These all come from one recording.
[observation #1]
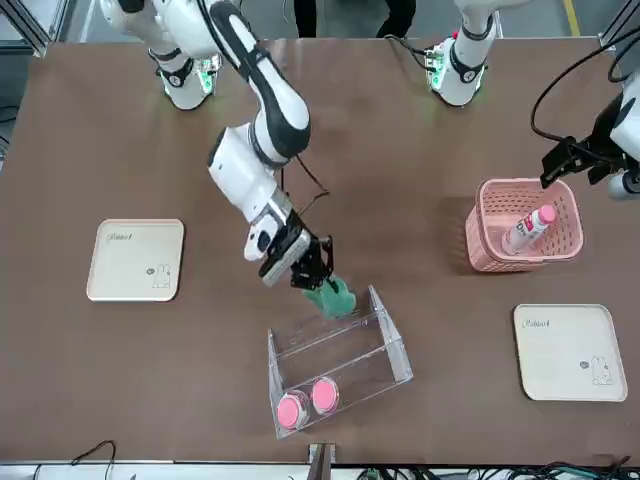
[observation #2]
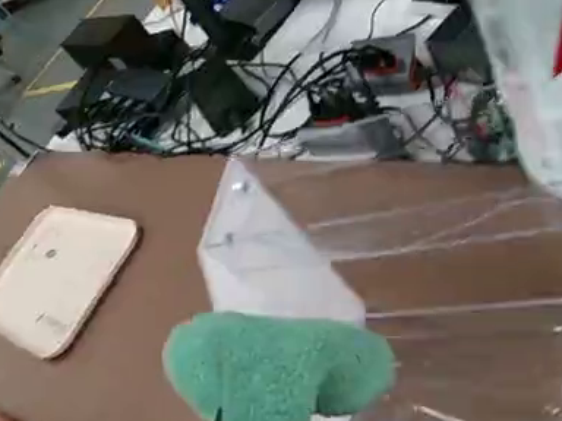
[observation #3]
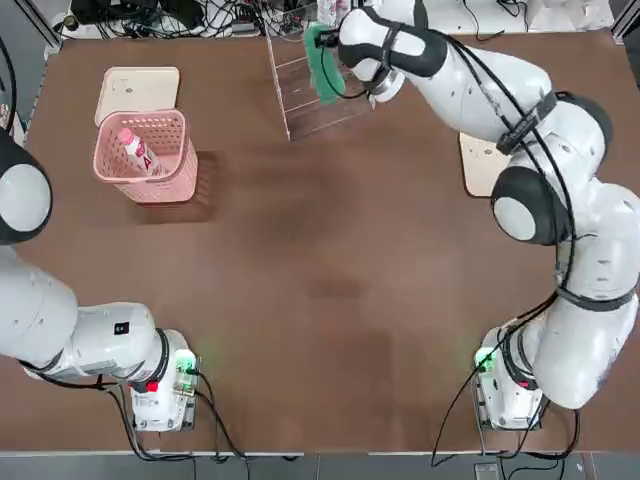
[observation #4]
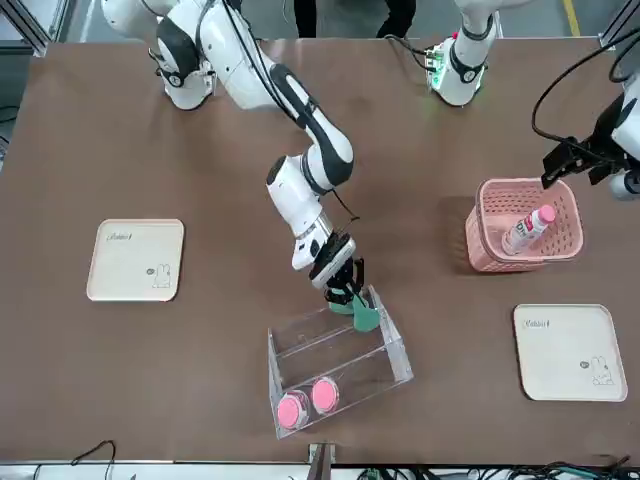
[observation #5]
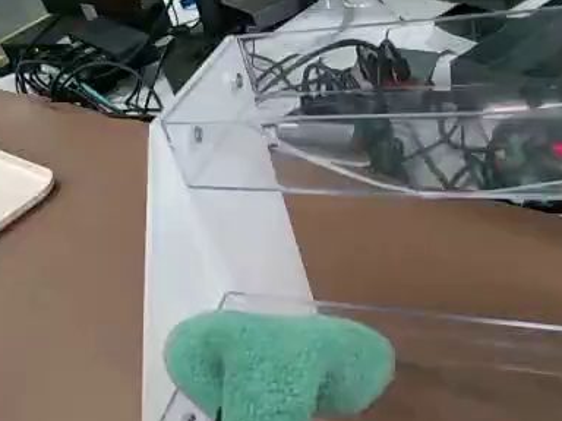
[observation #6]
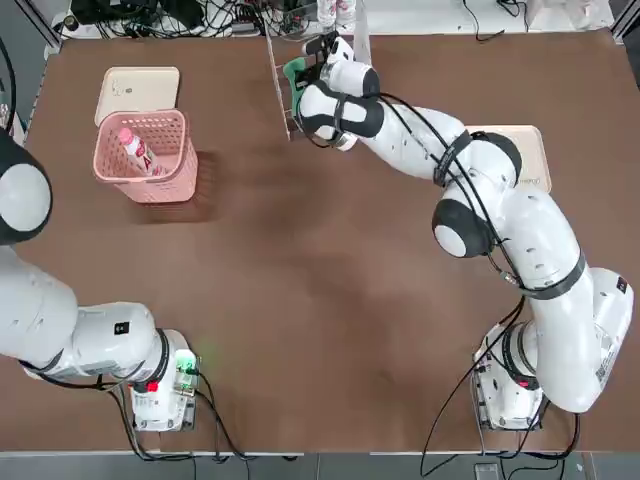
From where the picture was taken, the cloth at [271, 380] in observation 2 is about 13.2 centimeters away.
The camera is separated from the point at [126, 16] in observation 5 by 92.7 centimeters.
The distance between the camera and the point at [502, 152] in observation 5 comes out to 18.9 centimeters.
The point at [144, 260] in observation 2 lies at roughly 75.3 centimeters from the camera.
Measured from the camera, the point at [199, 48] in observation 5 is 81.5 centimeters away.
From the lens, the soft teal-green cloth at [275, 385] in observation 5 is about 13.2 centimeters away.
